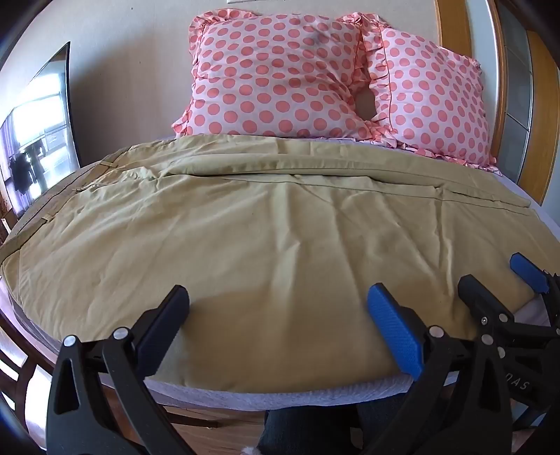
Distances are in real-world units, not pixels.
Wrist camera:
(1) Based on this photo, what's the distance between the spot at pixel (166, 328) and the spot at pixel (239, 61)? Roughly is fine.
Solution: Just about 53 centimetres.
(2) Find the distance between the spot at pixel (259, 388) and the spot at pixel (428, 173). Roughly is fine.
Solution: Somewhere around 33 centimetres.
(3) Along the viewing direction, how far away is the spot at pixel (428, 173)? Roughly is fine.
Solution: That's 26 centimetres.
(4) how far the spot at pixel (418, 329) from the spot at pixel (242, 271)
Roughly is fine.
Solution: Looks like 10 centimetres.
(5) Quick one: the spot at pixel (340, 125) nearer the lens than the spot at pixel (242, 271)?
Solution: No.
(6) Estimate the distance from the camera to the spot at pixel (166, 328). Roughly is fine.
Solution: 8 centimetres, roughly.
